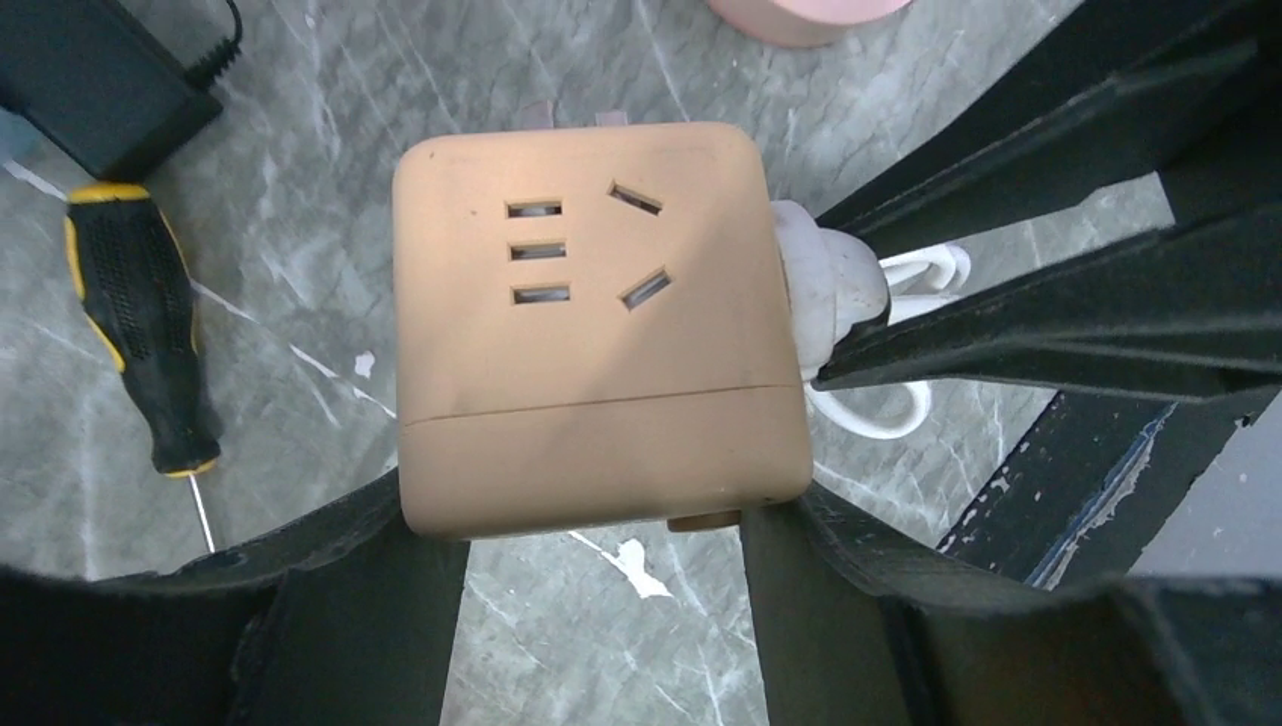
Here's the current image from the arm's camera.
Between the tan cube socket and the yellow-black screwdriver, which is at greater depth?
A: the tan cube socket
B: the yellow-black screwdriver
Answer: B
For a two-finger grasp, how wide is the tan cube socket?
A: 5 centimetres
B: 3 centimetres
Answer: A
